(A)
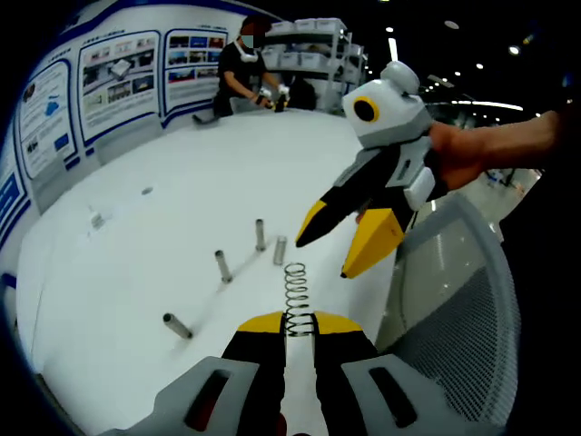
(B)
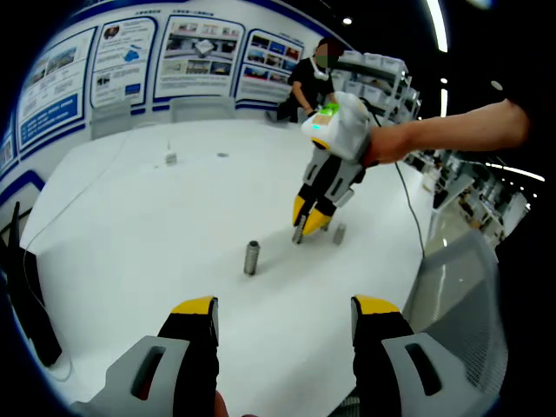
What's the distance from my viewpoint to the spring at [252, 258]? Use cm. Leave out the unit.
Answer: 21
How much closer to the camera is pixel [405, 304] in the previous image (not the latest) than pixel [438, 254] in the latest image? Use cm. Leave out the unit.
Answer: 5
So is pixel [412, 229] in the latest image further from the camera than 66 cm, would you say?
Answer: no
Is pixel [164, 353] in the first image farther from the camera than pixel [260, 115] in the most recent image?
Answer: no
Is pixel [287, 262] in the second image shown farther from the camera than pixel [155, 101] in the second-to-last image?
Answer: no
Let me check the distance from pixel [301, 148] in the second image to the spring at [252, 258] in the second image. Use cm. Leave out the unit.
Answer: 67
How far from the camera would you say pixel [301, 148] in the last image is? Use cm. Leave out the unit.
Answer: 77
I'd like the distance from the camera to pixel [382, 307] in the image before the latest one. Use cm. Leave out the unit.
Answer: 24
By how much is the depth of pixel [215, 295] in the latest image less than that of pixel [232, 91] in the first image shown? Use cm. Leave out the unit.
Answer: 99
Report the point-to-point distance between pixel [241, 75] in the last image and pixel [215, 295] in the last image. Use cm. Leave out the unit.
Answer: 245
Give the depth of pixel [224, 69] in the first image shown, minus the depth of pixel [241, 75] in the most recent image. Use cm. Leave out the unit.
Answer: -75
